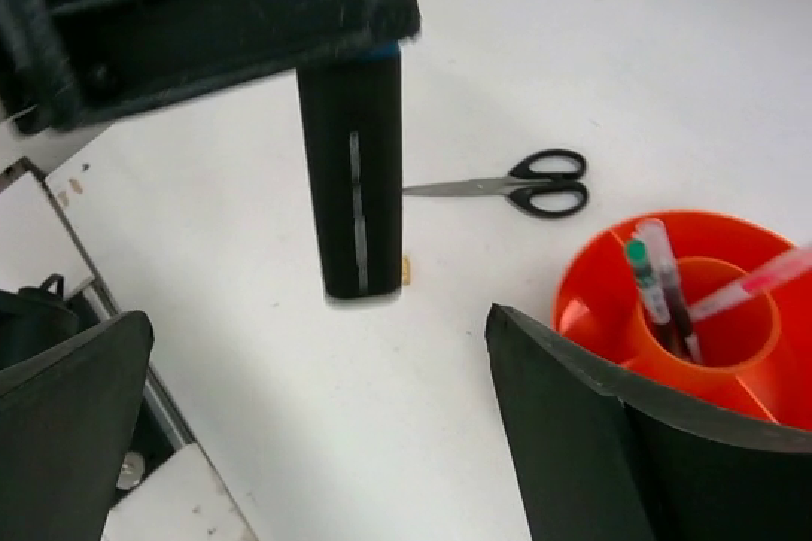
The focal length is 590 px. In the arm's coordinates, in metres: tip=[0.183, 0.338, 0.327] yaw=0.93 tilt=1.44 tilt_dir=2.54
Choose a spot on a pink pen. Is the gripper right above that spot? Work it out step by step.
Pink pen: at (790, 264)
Where the gripper would land: (454, 503)
Offset right in the picture ~ 0.181 m
Offset up in the picture ~ 0.072 m
Picture right, in the arm's axes = (cos(yaw), sin(yaw)) = (cos(0.93), sin(0.93)) = (0.598, 0.802)
Picture up, in the arm's axes = (-sin(yaw), cos(yaw)) = (-0.802, 0.598)
Move = offset right * picture right + offset up * picture up = 0.181 * (0.598, 0.802) + 0.072 * (-0.802, 0.598) = (0.050, 0.188) m
Goal = tip + move = (0.183, 0.338) + (0.050, 0.188) = (0.233, 0.526) m
Distance to move = sqrt(0.050**2 + 0.188**2) = 0.195 m
Lined up (within 0.02 m)? 0.195 >= 0.02, so no
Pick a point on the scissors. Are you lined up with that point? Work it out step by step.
Scissors: at (525, 182)
Where the gripper would land: (454, 503)
Offset right in the picture ~ 0.086 m
Offset up in the picture ~ 0.240 m
Picture right, in the arm's axes = (cos(yaw), sin(yaw)) = (cos(0.93), sin(0.93)) = (0.598, 0.802)
Picture up, in the arm's axes = (-sin(yaw), cos(yaw)) = (-0.802, 0.598)
Move = offset right * picture right + offset up * picture up = 0.086 * (0.598, 0.802) + 0.240 * (-0.802, 0.598) = (-0.141, 0.212) m
Goal = tip + move = (0.183, 0.338) + (-0.141, 0.212) = (0.042, 0.550) m
Distance to move = sqrt((-0.141)**2 + 0.212**2) = 0.255 m
Lined up (within 0.02 m)? 0.255 >= 0.02, so no
